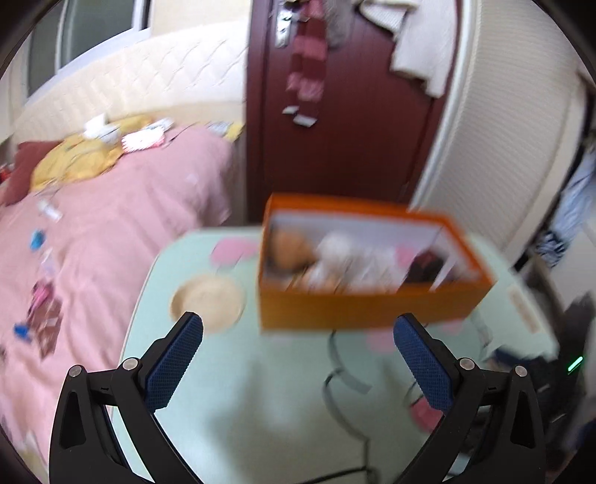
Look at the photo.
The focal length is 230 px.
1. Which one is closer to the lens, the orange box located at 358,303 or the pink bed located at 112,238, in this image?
orange box
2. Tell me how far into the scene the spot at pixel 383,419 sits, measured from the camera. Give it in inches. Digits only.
5.5
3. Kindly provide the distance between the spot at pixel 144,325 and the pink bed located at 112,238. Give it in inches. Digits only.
9.9
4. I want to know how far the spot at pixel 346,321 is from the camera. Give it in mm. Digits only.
189
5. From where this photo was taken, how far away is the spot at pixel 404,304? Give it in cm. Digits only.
17.6
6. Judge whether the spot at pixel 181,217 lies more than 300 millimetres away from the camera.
yes
